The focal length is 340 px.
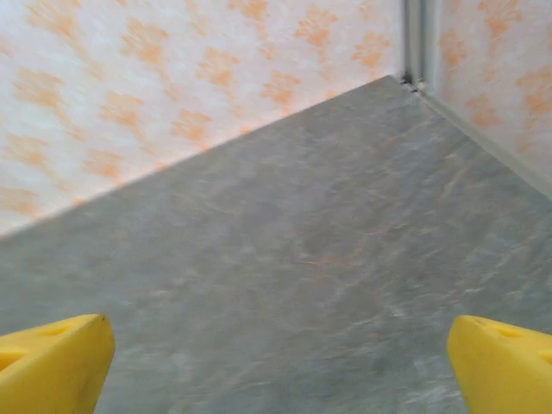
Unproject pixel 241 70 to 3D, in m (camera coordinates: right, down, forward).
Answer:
(-0.053, -0.184, 0.463)

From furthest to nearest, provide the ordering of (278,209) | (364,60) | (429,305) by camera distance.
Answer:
(364,60) > (278,209) > (429,305)

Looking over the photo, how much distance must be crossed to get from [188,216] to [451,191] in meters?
0.30

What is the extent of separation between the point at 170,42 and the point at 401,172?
0.32 m

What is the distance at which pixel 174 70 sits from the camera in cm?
44.1

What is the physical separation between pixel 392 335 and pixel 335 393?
6.0 cm

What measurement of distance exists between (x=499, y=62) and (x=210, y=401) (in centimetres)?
44.4

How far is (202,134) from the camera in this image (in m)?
0.51

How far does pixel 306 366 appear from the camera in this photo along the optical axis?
10.21 inches

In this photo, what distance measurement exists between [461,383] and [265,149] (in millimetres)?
404

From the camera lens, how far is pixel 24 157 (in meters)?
0.46

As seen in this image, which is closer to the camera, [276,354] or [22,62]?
[276,354]

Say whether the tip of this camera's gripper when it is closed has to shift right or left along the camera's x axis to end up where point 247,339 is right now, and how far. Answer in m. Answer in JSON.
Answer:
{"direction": "left", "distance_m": 0.027}

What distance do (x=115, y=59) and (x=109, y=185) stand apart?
0.19 m

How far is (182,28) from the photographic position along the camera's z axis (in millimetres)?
412

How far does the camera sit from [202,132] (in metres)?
0.51

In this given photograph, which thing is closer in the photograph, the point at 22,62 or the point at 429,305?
the point at 429,305

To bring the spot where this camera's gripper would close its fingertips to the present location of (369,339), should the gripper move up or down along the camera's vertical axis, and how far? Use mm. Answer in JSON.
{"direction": "down", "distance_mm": 69}

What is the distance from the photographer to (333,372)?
0.25 meters

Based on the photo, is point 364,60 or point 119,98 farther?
point 364,60

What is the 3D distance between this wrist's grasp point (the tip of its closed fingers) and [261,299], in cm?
22.3

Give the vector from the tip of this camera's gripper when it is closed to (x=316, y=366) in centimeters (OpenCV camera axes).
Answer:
(2.8, 8.9, 16.4)

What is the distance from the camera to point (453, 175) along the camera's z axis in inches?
13.47

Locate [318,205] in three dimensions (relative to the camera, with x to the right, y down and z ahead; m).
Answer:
(0.043, 0.002, 0.368)

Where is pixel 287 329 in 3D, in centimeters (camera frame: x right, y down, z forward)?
(0.7, 10.6, 28.3)

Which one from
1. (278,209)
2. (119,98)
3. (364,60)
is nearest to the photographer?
(278,209)

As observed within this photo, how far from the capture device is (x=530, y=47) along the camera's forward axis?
32.6 cm
